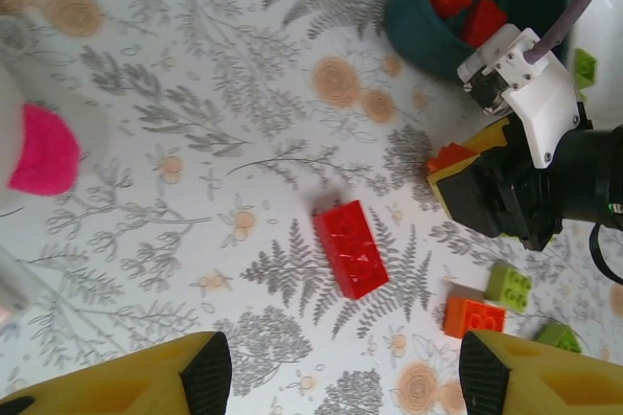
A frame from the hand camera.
1. To come in line with the stationary gripper, must the small orange brick at (474, 317) move to the left? Write 1 for yes and 0 for no.
1
2. Along the camera's axes, how far is it from the long red brick at (352, 250) to the small orange brick at (474, 317) in each of left/right, up/down and forward/back?
10.1 cm to the right; 6.1 cm down; 4.6 cm forward
